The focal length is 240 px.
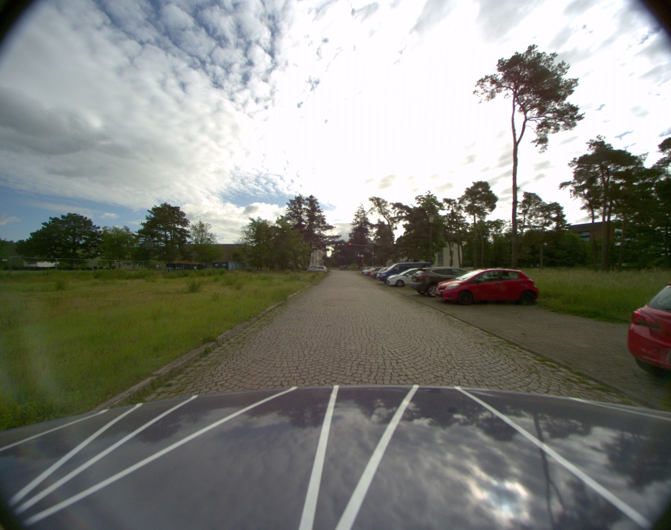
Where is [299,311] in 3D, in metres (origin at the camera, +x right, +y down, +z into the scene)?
(-1.37, 1.61, 8.67)

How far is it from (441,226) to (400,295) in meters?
45.3

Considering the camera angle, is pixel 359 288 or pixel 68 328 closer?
pixel 68 328

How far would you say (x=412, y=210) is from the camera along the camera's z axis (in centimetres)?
4416

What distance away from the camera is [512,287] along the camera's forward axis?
9.47m

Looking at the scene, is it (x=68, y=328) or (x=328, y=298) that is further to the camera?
(x=328, y=298)

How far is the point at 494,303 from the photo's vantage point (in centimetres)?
948

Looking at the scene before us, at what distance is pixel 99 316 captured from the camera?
7.20 m

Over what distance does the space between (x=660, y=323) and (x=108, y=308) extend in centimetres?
1381

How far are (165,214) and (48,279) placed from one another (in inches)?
2281

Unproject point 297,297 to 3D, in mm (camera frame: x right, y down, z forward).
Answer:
(-2074, 1602, 12487)

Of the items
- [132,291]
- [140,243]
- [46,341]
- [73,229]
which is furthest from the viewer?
[73,229]

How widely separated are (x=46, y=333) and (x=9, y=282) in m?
19.4

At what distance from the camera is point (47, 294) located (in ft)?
39.1

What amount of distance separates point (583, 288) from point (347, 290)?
11.3m

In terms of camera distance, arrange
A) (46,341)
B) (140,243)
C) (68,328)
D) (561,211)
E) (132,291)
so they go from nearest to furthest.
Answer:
(46,341), (68,328), (132,291), (561,211), (140,243)

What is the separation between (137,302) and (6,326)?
4.12m

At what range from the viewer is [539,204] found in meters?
60.7

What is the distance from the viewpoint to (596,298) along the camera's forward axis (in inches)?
314

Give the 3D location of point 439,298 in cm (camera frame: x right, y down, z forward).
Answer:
(450, 135, 1029)

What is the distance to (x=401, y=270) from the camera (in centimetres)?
2172

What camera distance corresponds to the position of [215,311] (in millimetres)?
8126

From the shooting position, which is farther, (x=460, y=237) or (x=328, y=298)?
(x=460, y=237)
